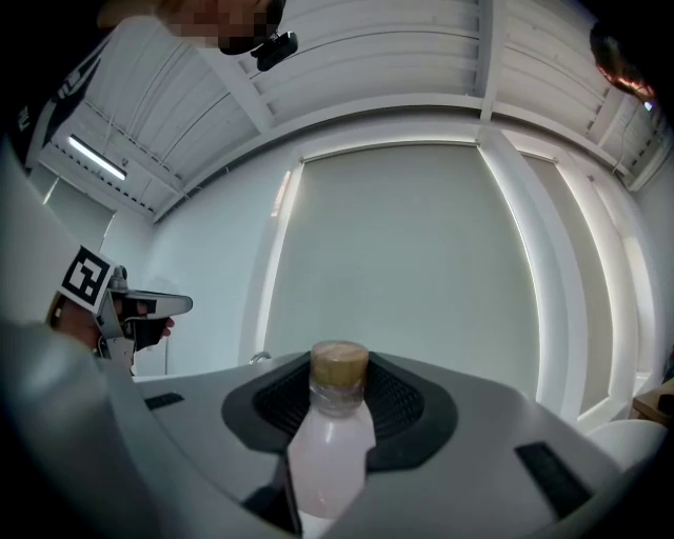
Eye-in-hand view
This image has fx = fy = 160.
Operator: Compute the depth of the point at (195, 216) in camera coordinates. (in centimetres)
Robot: 151.3 cm or so.
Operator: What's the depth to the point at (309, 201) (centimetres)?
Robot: 111.0 cm, roughly.
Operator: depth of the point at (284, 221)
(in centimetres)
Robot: Roughly 109.6 cm.
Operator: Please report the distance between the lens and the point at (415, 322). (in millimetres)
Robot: The point at (415, 322) sits about 664 mm away.
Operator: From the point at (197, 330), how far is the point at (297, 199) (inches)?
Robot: Straight line: 49.5 in.
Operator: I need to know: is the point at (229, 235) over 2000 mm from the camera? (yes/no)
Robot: no
